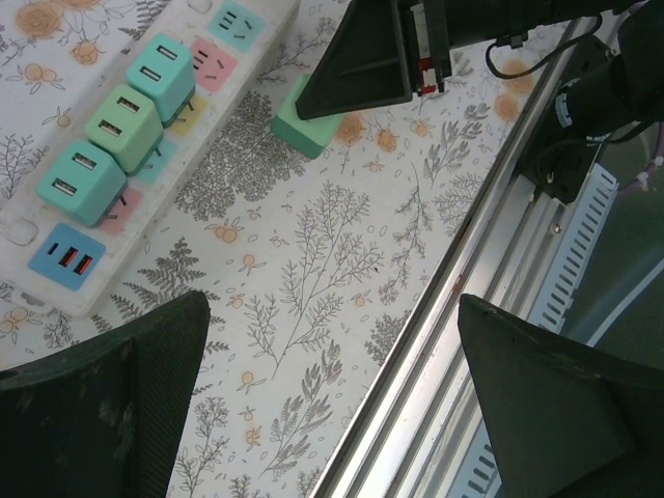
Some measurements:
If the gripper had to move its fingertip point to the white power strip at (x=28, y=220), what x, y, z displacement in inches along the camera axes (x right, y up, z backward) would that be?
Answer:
-7.5, 1.5, -4.2
